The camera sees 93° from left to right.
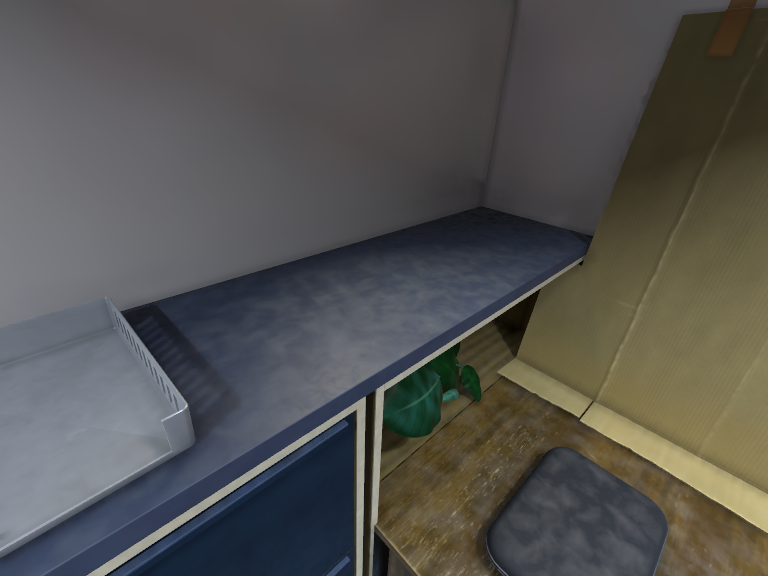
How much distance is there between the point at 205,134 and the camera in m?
0.69

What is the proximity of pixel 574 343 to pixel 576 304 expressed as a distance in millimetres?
128

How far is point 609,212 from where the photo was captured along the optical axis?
3.453 ft

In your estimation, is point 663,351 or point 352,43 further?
point 663,351

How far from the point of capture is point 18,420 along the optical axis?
0.46 meters

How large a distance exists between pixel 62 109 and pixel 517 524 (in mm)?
1095

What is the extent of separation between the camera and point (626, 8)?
3.190ft

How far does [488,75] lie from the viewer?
3.943 feet

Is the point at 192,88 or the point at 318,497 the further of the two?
the point at 192,88

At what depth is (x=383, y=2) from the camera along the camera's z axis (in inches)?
33.24

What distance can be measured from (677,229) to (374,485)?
98.4 cm

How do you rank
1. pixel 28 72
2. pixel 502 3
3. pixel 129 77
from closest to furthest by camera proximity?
pixel 28 72 < pixel 129 77 < pixel 502 3

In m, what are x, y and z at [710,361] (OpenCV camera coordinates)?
(0.842, 0.190, 0.933)

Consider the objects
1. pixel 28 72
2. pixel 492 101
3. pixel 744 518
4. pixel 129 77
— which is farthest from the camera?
pixel 492 101

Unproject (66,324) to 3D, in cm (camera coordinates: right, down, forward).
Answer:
(-51.5, 5.9, 58.7)

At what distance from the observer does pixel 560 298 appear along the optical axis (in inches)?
46.33

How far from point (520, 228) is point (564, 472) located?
0.74 metres

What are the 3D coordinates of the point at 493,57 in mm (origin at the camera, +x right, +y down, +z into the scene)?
(359, -756, 1185)

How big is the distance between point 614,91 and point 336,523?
1313 mm

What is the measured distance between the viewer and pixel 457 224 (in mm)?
1237

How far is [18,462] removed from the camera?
412 mm

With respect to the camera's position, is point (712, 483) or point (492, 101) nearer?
point (712, 483)

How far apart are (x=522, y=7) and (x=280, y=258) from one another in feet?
3.63
